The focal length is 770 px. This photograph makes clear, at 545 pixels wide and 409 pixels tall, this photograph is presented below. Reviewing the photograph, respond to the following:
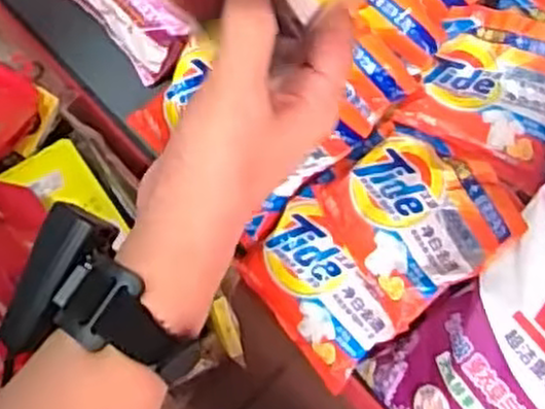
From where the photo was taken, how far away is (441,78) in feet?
2.470

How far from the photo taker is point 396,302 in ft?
2.352

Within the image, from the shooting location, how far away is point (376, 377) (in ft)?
2.397

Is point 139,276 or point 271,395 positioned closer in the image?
point 139,276

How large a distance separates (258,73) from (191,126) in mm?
37

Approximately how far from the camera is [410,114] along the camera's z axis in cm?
73.5

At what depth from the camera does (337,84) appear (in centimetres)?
36.6

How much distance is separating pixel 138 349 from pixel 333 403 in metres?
0.576

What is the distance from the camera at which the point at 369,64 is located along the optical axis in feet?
2.382

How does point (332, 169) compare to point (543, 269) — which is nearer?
point (543, 269)

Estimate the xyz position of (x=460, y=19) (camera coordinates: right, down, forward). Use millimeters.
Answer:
(180, -177, 717)

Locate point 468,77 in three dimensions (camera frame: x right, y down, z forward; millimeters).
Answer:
(196, -126, 756)

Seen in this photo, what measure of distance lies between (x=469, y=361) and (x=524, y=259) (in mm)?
99

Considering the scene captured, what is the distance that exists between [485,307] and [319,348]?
0.544ft

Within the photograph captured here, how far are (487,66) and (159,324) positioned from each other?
0.526m

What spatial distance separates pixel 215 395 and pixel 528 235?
1.402 ft

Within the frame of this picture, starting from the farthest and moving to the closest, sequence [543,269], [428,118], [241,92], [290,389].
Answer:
[290,389]
[428,118]
[543,269]
[241,92]

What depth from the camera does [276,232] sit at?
756mm

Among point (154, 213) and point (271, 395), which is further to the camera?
point (271, 395)

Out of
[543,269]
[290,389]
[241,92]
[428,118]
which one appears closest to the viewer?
[241,92]

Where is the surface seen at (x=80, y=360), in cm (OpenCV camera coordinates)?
(-8.0, 6.4, 34.2)

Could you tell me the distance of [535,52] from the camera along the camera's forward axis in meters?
0.746

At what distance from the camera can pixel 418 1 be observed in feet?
2.393
